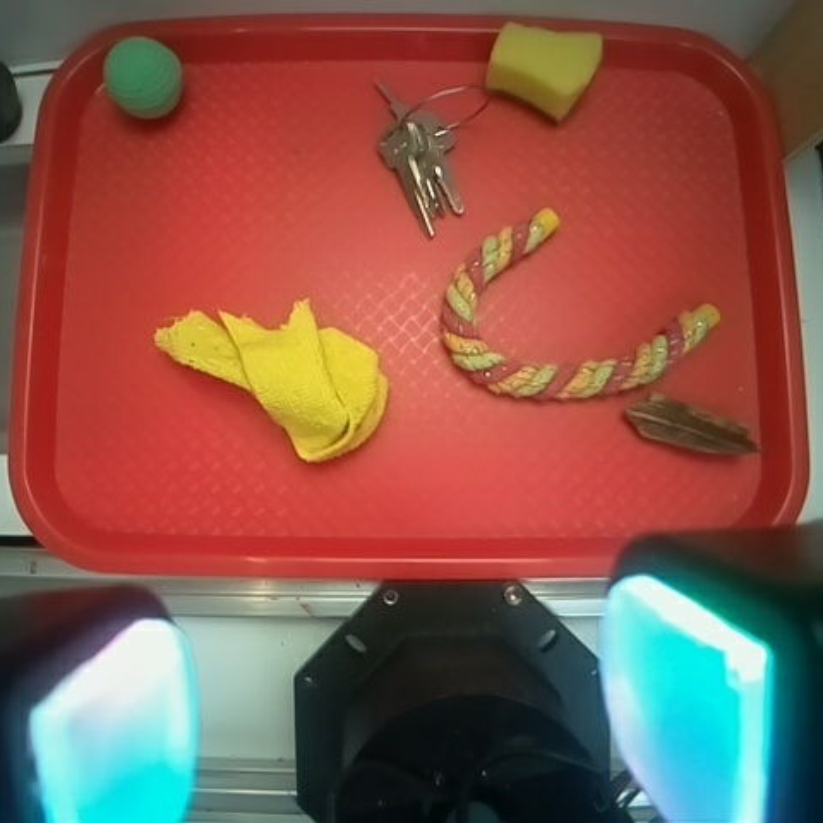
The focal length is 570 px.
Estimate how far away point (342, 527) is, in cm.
29.1
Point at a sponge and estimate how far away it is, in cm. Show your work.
Location: (544, 69)
Edge pixels: (496, 40), (589, 83)
Size in pixels = sqrt((589 - 496)^2 + (83 - 40)^2) = 102 px
Physical size: about 5.4 cm
Distance = focal length * physical size / size in pixels = 570 * 5.4 / 102 = 30.2 cm
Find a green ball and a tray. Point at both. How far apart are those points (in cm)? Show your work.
Green ball: pixel (143, 78), depth: about 28.7 cm
Tray: pixel (570, 499), depth: about 29.4 cm
Gap across the image: about 31.7 cm
Depth gap = 29.4 - 28.7 = 0.7 cm
Straight-line distance = sqrt(gap across the image^2 + depth gap^2) = sqrt(31.7^2 + 0.7^2) = 31.7 cm
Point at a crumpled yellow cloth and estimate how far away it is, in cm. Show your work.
Location: (290, 381)
Edge pixels: (219, 313), (372, 432)
Size in pixels = sqrt((372 - 219)^2 + (432 - 313)^2) = 194 px
Physical size: about 9.3 cm
Distance = focal length * physical size / size in pixels = 570 * 9.3 / 194 = 27.3 cm
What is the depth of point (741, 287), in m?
0.31
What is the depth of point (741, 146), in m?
0.31
